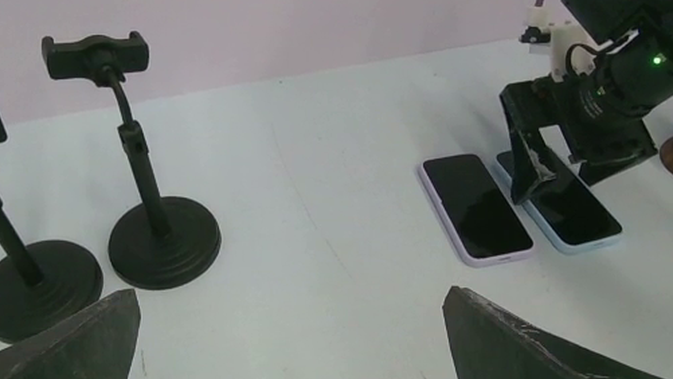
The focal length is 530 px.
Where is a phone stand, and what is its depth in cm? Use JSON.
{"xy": [167, 239], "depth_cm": 51.7}
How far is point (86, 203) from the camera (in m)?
0.574
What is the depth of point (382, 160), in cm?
61.3
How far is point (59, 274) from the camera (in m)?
0.491
